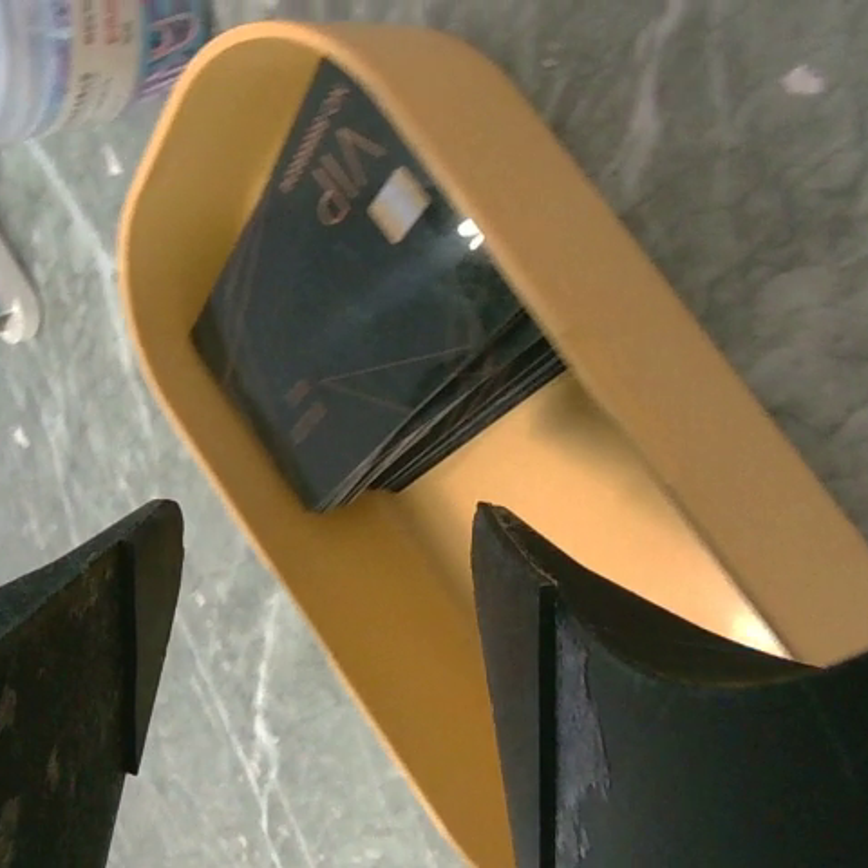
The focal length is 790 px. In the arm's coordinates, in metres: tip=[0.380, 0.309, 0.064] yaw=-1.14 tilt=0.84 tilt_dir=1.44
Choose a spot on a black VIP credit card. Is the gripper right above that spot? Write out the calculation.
Black VIP credit card: at (366, 333)
Spot straight below the gripper: (464, 450)
Error right in the image ~ -0.007 m
Error up in the image ~ 0.032 m
Image right, in the arm's axes = (cos(yaw), sin(yaw)) = (cos(-1.14), sin(-1.14)) = (0.418, -0.909)
Image up, in the arm's axes = (-sin(yaw), cos(yaw)) = (0.909, 0.418)
Move = error right * image right + error up * image up = -0.007 * (0.418, -0.909) + 0.032 * (0.909, 0.418) = (0.026, 0.020) m
Target = tip + move = (0.380, 0.309) + (0.026, 0.020) = (0.406, 0.329) m
Length of the move = sqrt(0.026**2 + 0.020**2) = 0.033 m
Lined up (within 0.02 m)? 0.033 >= 0.02, so no
